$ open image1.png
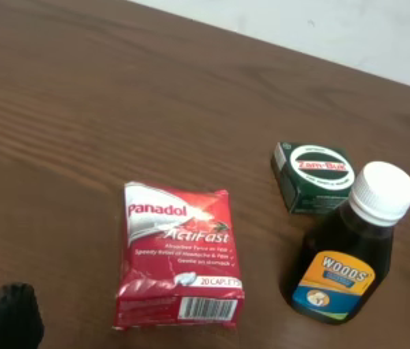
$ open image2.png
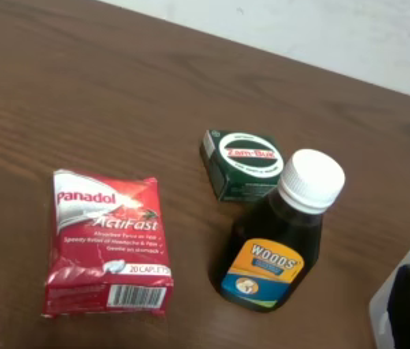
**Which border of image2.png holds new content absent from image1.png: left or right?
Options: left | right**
right

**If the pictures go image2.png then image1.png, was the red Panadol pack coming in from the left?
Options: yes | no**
yes

